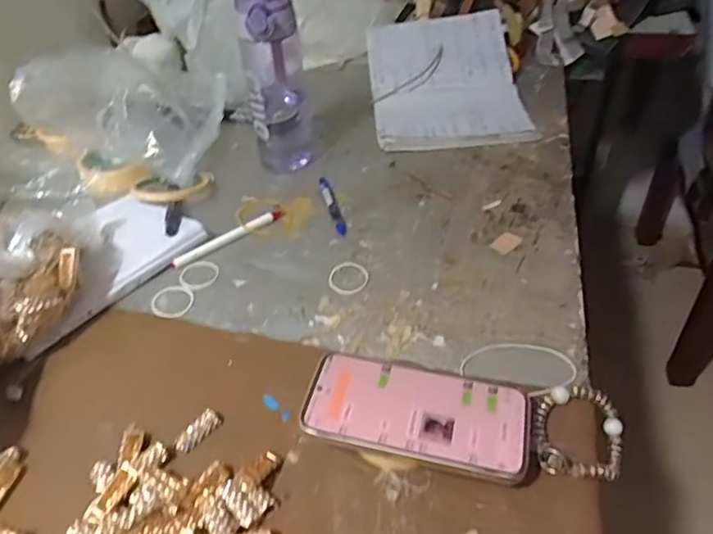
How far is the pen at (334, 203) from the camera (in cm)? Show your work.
Edges: (321, 176), (345, 235)
True span across the view ≈ 7.3 cm
Apparent span = sqrt((345 - 321)^2 + (235 - 176)^2) = 64 px
Focal length ≈ 590 px
Depth = focal length * true span / apparent span = 590 * 7.3 / 64 = 67.3 cm
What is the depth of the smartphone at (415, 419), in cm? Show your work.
Edges: (309, 392), (529, 439)
True span across the view ≈ 16.1 cm
Apparent span = sqrt((529 - 309)^2 + (439 - 392)^2) = 225 px
Depth = focal length * true span / apparent span = 590 * 16.1 / 225 = 42.2 cm
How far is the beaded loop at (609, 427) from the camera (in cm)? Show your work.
Edges: (578, 385), (578, 478)
True span across the view ≈ 6.9 cm
Apparent span = 478 - 385 = 93 px
Depth = focal length * true span / apparent span = 590 * 6.9 / 93 = 43.8 cm
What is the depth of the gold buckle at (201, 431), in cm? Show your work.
Edges: (175, 450), (218, 412)
True span across the view ≈ 4.5 cm
Apparent span = sqrt((218 - 175)^2 + (450 - 412)^2) = 57 px
Depth = focal length * true span / apparent span = 590 * 4.5 / 57 = 46.6 cm
